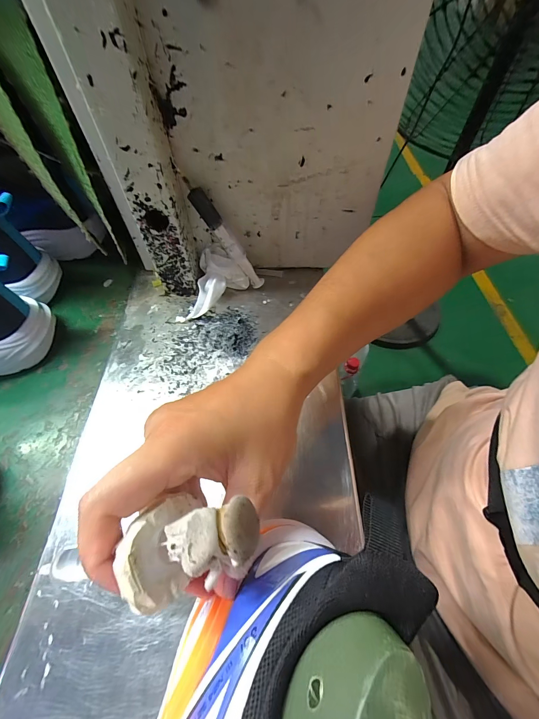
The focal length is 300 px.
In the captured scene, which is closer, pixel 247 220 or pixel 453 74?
pixel 247 220

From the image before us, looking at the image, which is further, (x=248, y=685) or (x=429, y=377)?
(x=429, y=377)

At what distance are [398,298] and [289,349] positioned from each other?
103 mm

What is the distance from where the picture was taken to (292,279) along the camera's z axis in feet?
1.22

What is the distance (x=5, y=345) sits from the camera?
0.31 metres

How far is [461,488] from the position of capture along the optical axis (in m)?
0.28

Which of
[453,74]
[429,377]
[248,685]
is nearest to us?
[248,685]

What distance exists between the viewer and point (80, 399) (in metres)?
0.32

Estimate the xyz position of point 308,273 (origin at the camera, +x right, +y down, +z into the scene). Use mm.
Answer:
(48, -107, 377)

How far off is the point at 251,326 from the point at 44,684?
0.987ft

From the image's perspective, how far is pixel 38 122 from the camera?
0.26 m

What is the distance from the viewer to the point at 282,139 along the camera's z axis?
26.1 cm

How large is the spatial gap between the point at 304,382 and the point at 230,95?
0.758ft

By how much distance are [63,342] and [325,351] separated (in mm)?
322

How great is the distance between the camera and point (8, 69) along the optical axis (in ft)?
0.76

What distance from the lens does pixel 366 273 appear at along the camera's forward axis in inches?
8.72

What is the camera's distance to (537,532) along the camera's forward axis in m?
0.20

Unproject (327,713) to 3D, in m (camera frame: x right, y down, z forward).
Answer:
(0.018, 0.110, 0.094)

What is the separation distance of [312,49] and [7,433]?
419mm

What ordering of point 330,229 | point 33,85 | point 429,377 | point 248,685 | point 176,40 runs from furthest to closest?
point 429,377 > point 330,229 > point 33,85 > point 176,40 > point 248,685

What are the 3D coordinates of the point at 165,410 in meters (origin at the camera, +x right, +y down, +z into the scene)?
(-0.053, 0.026, 0.154)

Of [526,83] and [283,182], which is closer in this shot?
[283,182]

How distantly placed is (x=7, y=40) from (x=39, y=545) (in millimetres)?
381
